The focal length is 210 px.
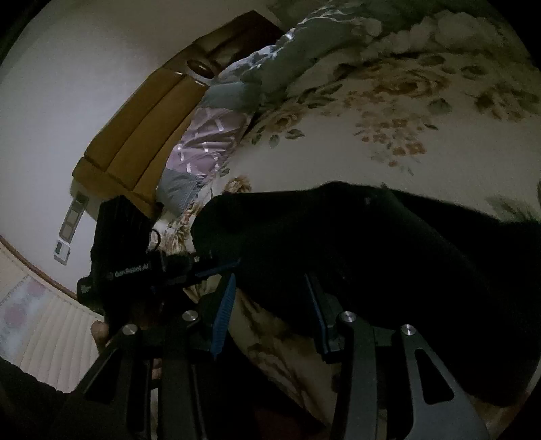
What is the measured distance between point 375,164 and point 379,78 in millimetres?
297

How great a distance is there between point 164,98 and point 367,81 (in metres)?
0.986

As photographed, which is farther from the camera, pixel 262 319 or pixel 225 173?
pixel 225 173

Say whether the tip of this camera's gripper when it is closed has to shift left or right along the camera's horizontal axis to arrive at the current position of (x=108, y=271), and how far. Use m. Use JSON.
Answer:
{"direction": "left", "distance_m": 0.145}

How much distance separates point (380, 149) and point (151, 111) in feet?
3.529

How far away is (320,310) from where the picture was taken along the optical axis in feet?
0.265

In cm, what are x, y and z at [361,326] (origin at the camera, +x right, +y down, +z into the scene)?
(3.6, 4.0, 6.9)

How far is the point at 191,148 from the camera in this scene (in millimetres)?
771

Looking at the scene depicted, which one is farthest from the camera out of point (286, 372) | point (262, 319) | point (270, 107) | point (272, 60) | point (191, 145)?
point (191, 145)

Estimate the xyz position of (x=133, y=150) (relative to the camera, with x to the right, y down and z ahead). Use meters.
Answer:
(-0.664, -0.358, 0.819)

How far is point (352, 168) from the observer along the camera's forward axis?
26.7 centimetres

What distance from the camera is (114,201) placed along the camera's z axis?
0.175 metres

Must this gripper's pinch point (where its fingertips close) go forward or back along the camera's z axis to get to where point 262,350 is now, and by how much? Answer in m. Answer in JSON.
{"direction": "forward", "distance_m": 0.090}

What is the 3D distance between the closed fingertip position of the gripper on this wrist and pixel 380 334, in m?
0.077

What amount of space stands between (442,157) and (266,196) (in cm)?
25.9

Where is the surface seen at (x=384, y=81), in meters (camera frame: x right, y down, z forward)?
(0.250, -0.307, 0.321)

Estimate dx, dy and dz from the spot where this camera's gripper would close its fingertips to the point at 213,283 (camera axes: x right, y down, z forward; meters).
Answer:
(-0.100, 0.070, 0.228)

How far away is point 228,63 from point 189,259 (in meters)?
1.366

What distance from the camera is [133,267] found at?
0.140 m

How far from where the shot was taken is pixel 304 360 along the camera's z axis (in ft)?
0.571

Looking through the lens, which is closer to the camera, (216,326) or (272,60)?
(216,326)

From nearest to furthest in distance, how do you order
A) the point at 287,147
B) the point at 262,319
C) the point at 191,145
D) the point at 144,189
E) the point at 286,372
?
the point at 286,372 → the point at 262,319 → the point at 287,147 → the point at 191,145 → the point at 144,189

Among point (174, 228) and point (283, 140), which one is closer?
point (283, 140)

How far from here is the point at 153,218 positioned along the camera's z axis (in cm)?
90.6

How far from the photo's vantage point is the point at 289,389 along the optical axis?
0.551ft

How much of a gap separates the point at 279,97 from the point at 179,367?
0.771 meters

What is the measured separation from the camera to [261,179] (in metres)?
0.433
